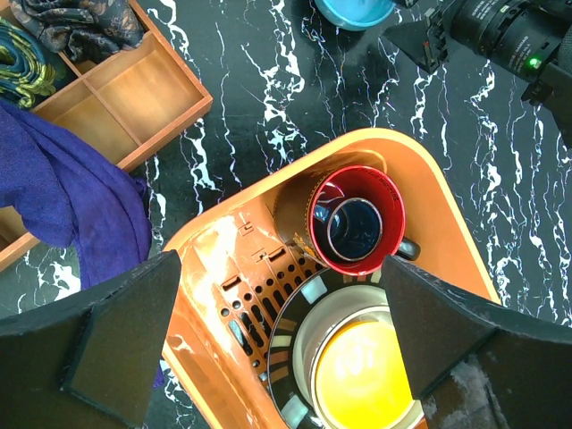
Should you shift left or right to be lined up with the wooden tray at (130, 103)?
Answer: Should be left.
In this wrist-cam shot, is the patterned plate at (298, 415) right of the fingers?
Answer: Yes.
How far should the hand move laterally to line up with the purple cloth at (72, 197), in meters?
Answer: That's 0.196 meters left.
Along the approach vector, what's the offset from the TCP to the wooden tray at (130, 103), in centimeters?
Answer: The wooden tray at (130, 103) is 26.5 centimeters ahead.
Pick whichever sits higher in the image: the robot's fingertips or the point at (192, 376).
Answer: The robot's fingertips are higher in the image.
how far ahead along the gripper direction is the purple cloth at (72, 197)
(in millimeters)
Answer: Approximately 137 millimeters.
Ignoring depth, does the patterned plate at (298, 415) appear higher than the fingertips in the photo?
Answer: No.
